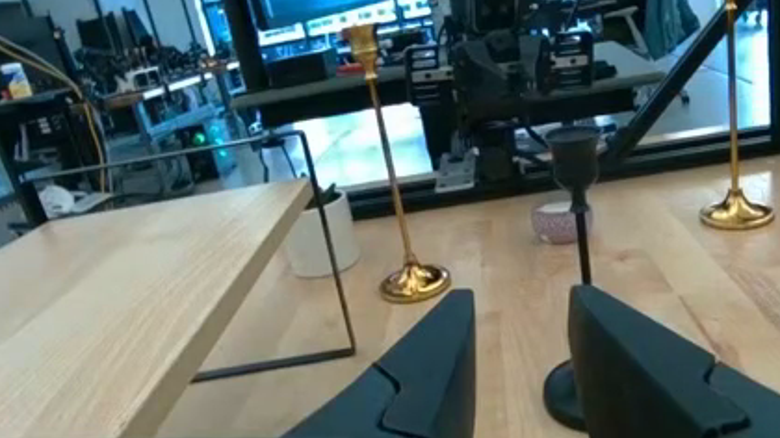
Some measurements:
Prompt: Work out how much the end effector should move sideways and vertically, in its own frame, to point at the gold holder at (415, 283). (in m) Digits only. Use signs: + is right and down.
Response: -0.053, 0.202

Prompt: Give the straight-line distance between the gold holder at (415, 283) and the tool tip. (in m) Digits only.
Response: 0.448

